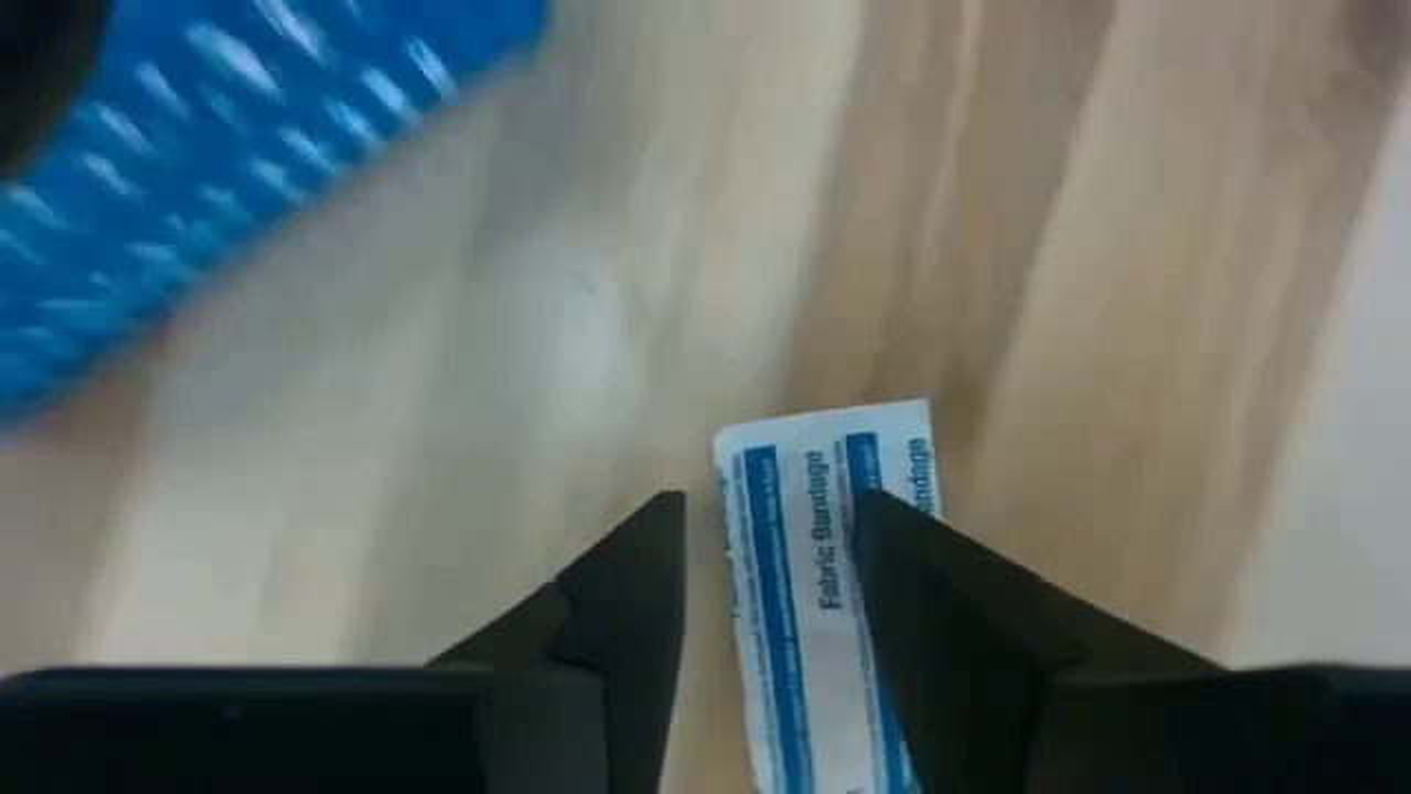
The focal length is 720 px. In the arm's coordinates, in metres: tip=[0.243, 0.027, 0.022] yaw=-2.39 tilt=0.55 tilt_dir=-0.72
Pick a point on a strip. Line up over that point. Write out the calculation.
Strip: at (821, 578)
Going straight down, the gripper lands at: (775, 528)
Gap right in the picture ≈ 0.008 m
Gap up in the picture ≈ -0.008 m
Picture right, in the arm's axes = (cos(yaw), sin(yaw)) = (cos(-2.39), sin(-2.39)) = (-0.731, -0.683)
Picture up, in the arm's axes = (-sin(yaw), cos(yaw)) = (0.683, -0.731)
Move = gap right × picture right + gap up × picture up = 0.008 × (-0.731, -0.683) + (-0.008) × (0.683, -0.731) = (-0.011, 0.000) m
New position = tip + move = (0.243, 0.027) + (-0.011, 0.000) = (0.232, 0.027) m
Distance to move = √((-0.011)² + 0.000²) = 0.011 m
Lined up already (within 0.02 m)? 0.011 < 0.02, so yes
